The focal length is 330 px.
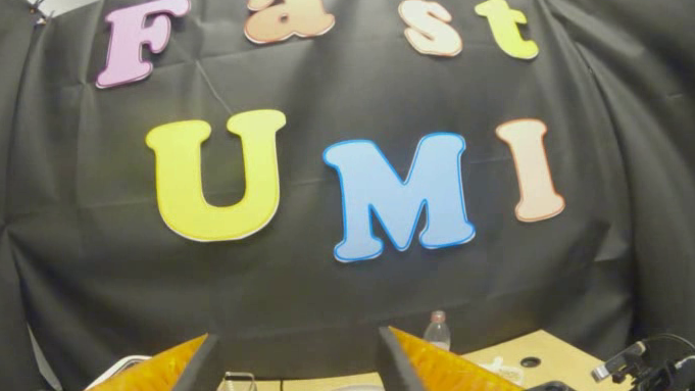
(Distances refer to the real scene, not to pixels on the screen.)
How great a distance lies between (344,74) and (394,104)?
16.0 cm

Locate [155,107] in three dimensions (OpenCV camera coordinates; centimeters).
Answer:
(-50.3, -27.1, 73.1)

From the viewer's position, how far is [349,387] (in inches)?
26.28

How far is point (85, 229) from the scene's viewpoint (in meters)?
0.663

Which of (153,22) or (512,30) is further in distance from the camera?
(512,30)

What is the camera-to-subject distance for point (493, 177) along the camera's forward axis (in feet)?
2.720

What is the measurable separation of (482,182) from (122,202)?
944 millimetres

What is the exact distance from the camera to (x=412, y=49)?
83.7 centimetres

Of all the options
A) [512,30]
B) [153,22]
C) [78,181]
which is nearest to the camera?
[78,181]

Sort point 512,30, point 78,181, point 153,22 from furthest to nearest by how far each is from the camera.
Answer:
point 512,30
point 153,22
point 78,181

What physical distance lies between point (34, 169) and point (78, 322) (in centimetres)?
55.0

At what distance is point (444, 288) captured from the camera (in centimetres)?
80.5

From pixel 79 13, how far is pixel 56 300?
3.836 ft

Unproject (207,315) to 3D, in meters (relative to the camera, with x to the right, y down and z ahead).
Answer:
(-0.347, 0.357, 0.729)

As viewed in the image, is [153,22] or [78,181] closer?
[78,181]

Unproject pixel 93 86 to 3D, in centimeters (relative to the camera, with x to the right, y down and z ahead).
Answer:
(-74.3, -38.1, 70.4)

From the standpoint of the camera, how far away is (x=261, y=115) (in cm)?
76.1

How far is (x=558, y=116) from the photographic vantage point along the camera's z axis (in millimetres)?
871

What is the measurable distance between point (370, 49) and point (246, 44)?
348 mm

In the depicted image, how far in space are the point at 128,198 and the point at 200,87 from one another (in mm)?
388

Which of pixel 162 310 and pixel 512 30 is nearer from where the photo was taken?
pixel 162 310

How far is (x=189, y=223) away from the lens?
0.720 m

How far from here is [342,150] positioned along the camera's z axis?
781 mm
